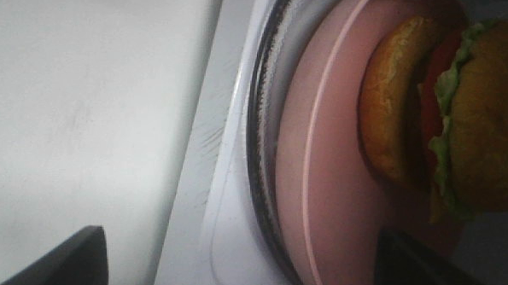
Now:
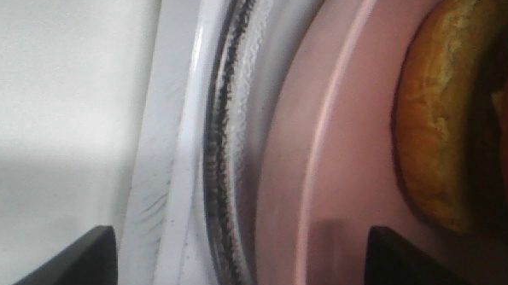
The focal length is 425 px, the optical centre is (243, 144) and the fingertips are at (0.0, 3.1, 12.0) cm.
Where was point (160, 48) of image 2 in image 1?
[220, 33]
